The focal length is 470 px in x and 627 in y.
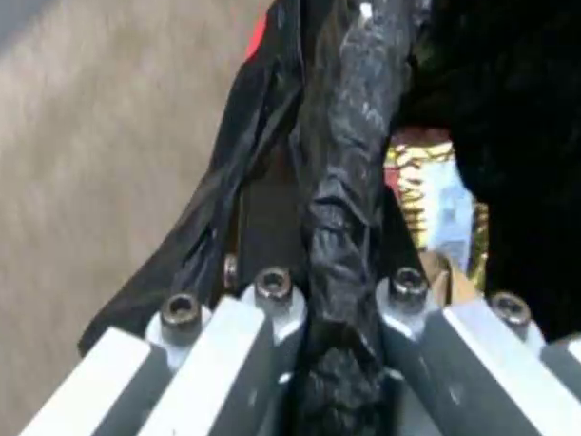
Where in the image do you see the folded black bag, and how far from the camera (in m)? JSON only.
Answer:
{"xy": [345, 145], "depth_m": 0.101}

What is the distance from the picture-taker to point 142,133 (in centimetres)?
57.0

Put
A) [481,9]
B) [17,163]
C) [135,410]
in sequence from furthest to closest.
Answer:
[17,163], [481,9], [135,410]

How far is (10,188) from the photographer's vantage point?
50.3 cm

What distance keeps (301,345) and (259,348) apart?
0.013 metres

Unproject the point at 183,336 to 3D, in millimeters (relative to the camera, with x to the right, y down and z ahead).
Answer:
(-20, 17, 90)

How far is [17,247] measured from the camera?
47.7cm

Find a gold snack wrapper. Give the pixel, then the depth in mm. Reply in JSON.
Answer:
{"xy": [435, 208], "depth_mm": 241}

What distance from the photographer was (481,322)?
0.082m

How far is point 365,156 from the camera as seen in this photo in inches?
3.99

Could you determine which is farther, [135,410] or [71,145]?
[71,145]

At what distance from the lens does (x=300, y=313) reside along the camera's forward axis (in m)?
0.093

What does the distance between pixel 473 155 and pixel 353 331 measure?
0.175m

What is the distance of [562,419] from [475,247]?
7.68 inches

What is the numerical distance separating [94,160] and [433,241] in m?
0.430

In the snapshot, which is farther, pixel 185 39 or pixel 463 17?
pixel 185 39

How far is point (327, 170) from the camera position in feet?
0.327

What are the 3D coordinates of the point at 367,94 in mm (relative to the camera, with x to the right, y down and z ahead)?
(17, -21, 104)

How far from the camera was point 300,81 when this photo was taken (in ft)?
0.467
